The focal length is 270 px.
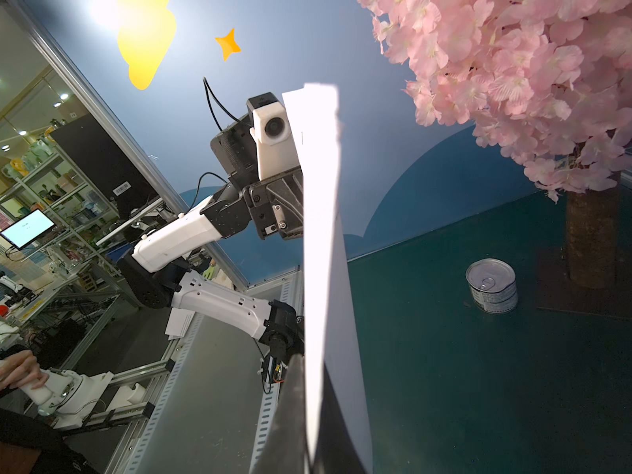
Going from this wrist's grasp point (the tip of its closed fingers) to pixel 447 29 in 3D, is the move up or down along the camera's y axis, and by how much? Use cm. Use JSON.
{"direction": "up", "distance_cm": 23.6}

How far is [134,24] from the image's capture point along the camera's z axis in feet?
1.84

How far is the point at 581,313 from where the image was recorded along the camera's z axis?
479 mm

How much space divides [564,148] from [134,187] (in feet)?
3.58

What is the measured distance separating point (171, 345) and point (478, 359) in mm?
968

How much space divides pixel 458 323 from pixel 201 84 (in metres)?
0.77

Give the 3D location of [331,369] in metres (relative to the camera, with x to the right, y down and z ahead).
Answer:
(0.004, 0.036, 0.080)

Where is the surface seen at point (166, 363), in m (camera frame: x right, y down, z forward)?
(-0.493, 0.384, 0.868)

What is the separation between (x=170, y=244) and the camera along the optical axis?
1.560ft

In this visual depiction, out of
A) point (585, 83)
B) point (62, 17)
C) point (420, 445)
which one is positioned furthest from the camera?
point (62, 17)

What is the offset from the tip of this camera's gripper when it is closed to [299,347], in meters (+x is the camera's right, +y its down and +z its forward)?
(-0.032, 0.176, 0.493)

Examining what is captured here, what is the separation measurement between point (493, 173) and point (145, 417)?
1.13m

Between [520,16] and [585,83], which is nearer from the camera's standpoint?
[520,16]

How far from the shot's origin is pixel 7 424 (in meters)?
0.71

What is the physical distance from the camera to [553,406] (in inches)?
16.35

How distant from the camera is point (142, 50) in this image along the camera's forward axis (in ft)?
1.93

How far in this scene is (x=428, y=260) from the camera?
2.336ft

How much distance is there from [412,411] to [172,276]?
50.2cm

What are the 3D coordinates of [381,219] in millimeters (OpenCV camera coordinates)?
(193, -52, 807)

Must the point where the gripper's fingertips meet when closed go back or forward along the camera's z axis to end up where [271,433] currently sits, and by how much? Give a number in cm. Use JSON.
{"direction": "back", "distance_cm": 3.2}

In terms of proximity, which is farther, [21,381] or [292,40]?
[21,381]

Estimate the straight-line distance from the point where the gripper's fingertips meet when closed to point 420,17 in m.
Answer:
0.32

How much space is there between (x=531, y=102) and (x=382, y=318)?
48.7 cm

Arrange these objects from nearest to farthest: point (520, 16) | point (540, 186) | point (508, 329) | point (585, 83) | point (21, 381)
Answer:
point (520, 16), point (585, 83), point (540, 186), point (508, 329), point (21, 381)

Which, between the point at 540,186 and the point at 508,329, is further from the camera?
the point at 508,329

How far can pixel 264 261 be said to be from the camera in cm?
95.8

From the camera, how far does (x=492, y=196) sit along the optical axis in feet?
2.40
